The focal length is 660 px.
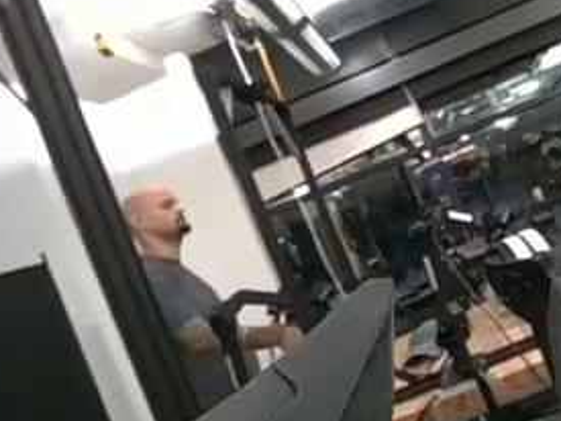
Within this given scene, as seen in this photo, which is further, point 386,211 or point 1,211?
point 386,211

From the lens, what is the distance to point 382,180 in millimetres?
4477

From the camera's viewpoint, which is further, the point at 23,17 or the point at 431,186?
the point at 431,186

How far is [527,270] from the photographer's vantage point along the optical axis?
531 mm

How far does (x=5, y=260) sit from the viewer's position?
3677 mm

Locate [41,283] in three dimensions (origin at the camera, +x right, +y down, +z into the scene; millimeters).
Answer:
(-1102, 342, 3462)

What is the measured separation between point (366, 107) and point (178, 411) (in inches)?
158.75

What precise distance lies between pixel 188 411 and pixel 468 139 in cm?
385.5

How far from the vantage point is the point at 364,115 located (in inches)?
178.79

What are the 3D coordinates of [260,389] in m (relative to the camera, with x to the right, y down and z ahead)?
(-0.002, 0.019, 0.072)

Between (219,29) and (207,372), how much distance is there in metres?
3.47

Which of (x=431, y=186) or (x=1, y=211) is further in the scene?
(x=431, y=186)

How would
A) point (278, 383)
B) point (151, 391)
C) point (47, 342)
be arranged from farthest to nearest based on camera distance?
point (47, 342)
point (151, 391)
point (278, 383)

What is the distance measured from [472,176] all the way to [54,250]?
8.036ft

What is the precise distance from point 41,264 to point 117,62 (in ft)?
4.95

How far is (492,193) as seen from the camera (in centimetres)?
414.8

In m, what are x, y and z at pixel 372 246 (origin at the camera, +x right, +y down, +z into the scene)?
(0.628, 0.241, 4.502)

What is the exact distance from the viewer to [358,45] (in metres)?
4.51

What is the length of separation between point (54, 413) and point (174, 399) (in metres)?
2.78

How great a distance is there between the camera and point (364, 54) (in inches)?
177.03

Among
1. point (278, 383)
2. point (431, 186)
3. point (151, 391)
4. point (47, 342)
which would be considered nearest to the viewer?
point (278, 383)

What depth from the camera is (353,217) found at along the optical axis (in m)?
4.55

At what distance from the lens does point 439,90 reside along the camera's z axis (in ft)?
14.12
